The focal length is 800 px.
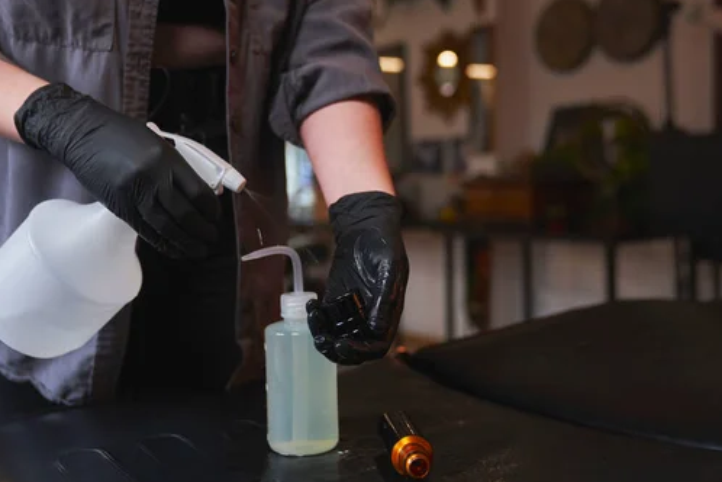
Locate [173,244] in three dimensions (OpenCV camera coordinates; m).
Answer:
(-0.16, 0.00, 0.66)

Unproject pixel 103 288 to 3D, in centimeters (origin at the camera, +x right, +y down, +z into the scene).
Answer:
(-22, 4, 67)

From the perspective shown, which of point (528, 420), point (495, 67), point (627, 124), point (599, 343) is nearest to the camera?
point (528, 420)

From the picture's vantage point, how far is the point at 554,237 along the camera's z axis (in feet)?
9.30

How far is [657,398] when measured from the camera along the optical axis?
69 centimetres

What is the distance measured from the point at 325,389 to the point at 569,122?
2985 millimetres

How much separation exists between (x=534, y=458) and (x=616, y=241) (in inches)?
86.5

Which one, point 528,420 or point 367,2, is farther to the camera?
point 367,2

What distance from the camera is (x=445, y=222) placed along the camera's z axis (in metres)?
3.36

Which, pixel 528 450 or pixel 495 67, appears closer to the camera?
pixel 528 450

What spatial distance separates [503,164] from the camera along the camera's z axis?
136 inches

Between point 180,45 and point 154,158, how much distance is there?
281 millimetres

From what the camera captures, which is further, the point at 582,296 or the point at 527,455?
the point at 582,296

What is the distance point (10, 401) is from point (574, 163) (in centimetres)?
248

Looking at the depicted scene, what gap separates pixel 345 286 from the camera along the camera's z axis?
25.3 inches

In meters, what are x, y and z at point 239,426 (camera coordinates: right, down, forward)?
(-0.10, 0.15, 0.67)

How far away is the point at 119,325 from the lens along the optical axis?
0.79 meters

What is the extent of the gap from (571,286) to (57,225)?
10.1 feet

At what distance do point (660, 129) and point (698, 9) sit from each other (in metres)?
0.41

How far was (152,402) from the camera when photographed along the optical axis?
0.74 metres

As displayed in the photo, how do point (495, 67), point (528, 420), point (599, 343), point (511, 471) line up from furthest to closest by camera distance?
point (495, 67), point (599, 343), point (528, 420), point (511, 471)

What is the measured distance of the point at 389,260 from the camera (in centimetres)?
64

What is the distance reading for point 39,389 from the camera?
797mm
